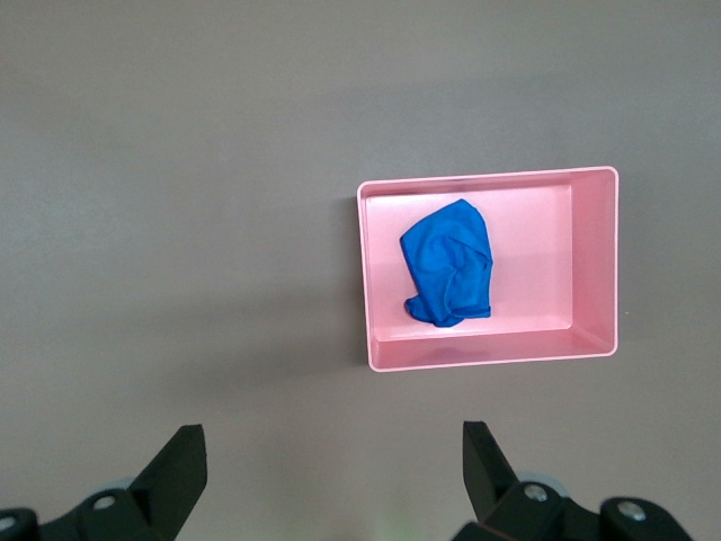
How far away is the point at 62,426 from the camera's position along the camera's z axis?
2.192ft

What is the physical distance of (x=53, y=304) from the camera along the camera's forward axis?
0.645 metres

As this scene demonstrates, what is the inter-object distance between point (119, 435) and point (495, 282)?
0.620m

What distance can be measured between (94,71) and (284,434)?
1.944ft

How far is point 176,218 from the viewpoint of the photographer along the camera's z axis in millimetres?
629

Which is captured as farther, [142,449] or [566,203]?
[142,449]

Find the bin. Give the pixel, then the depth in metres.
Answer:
(483, 358), 0.577 metres

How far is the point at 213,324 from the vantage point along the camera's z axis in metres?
0.648

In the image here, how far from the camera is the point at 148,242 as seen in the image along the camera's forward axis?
63.3cm

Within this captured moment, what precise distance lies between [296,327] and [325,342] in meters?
0.047

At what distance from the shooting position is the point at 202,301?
2.113 feet

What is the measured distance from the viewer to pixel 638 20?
1.948 feet

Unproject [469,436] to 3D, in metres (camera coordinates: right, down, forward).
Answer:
(0.034, 0.053, 0.140)

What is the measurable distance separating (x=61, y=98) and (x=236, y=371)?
0.461 meters

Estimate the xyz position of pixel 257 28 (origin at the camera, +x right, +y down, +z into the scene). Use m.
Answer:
(-0.146, -0.336, 0.596)

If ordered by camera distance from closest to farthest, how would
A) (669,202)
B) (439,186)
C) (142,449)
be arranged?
1. (439,186)
2. (669,202)
3. (142,449)

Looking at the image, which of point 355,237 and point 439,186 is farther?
point 355,237

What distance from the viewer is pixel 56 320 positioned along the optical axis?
2.125 feet
